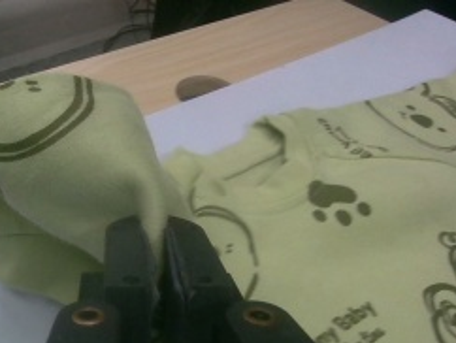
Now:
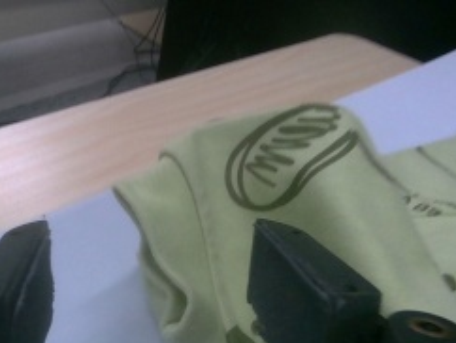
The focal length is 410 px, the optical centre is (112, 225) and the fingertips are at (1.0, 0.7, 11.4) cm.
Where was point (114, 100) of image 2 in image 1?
[98, 59]
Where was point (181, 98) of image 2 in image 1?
[161, 57]
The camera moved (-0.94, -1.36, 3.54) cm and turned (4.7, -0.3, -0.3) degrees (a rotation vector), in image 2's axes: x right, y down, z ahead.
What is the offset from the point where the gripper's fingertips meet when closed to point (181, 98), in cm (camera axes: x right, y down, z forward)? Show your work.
In image 1: (161, 57)
Lens distortion: small
Corrected for the turn = (161, 57) rotated by (-4.7, 0.3, 0.3) degrees = (162, 95)
Parallax in x = 162 − 181 = -19 px
Pixels from centre = 162 − 112 = 50 px
Depth = (focal length × move right − pixels from centre × move ahead) / parallax = (410 × (-0.94) − 50 × 3.54) / (-19) = (-385.4 − 177) / (-19) = -562.4 / (-19) = 29.6 cm
Right of the camera = (x − centre x) × depth / focal length = (181 − 112) × 29.6 / 410 = 5.0 cm
Down from the camera = (y − centre y) × depth / focal length = (98 − 225) × 29.6 / 410 = -9.2 cm
Offset = (right, down, depth) − fingertips = (5.0, -9.2, 29.6) − (1.0, 0.7, 11.4) = (4.0, -9.9, 18.2) cm
Would closing now pinch that exact spot? no
